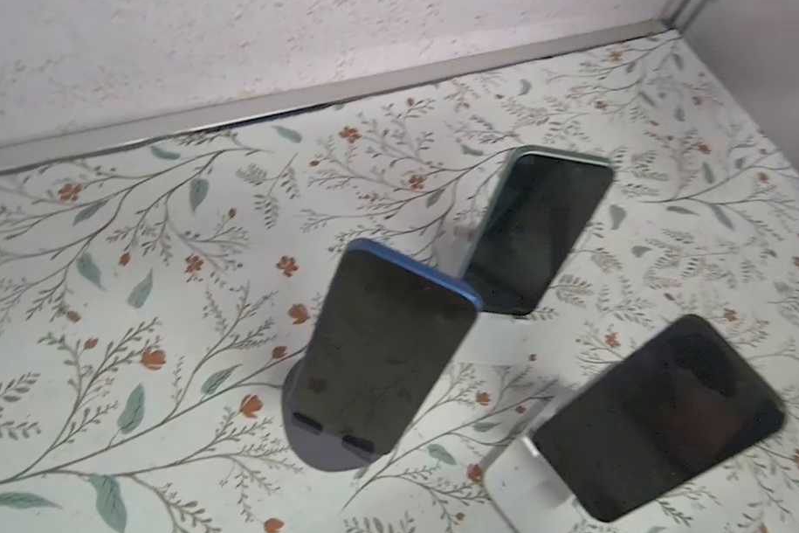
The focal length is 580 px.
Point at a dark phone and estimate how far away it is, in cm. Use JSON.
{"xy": [396, 318], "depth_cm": 29.2}
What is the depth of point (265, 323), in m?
0.439
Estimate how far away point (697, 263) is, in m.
0.575
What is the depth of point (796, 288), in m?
0.591
